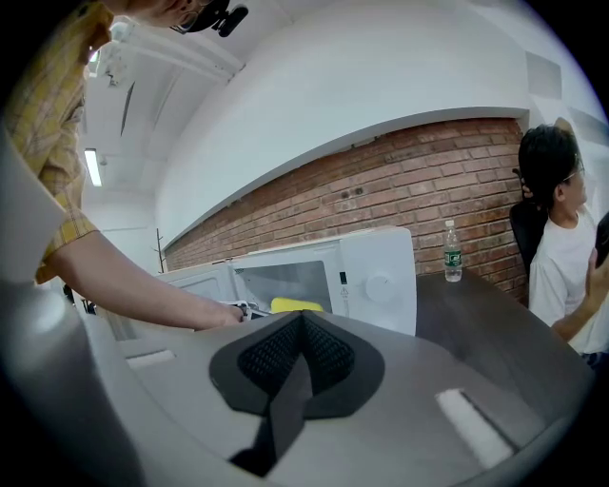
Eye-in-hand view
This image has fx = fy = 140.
Input: depth from camera for the surface at (x=390, y=317)
A rough figure will do. Tell me briefly.
Output: Roughly 17 cm from the viewpoint.
Input: How far is the surface at (x=384, y=171) from me, looking through this camera? A rough figure will do. Tell me briefly.
Output: The depth is 56 cm.
Input: From the surface at (x=251, y=165), how far is the surface at (x=282, y=234)? A rough figure will do. Tell me briefly.
Output: Close to 46 cm.
Input: Depth of the surface at (x=343, y=301) from the viewer? A rough figure will do. Tell me briefly.
Output: I'd say 24 cm.
Input: Can you estimate how far the surface at (x=384, y=171) is from the surface at (x=414, y=264)? A rough figure will do. Tell me briefly.
Output: Around 58 cm.
Input: how far is the surface at (x=390, y=317) from the surface at (x=343, y=301) in real life
A rough figure will do. Tell me briefly.
Output: I'd say 9 cm.
